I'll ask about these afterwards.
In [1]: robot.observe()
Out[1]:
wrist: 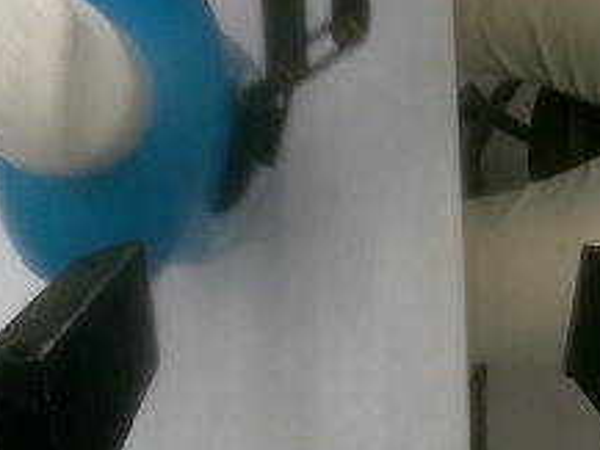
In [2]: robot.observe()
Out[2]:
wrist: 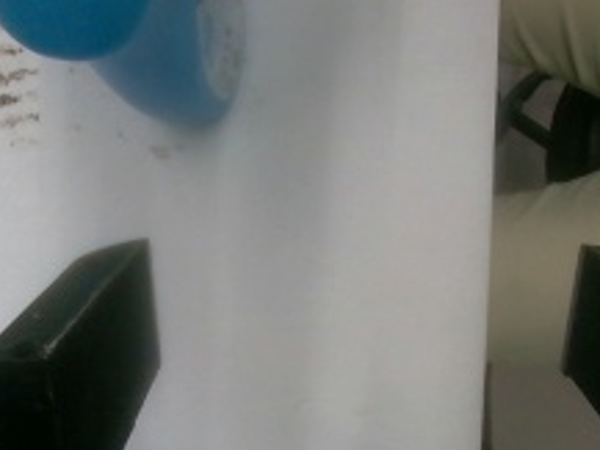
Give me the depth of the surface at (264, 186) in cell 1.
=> ~0.30 m
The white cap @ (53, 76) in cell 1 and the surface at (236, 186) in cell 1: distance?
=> ~0.07 m
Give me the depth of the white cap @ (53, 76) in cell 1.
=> ~0.13 m
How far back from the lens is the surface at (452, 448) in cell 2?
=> ~0.30 m
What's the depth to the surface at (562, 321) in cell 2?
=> ~0.42 m
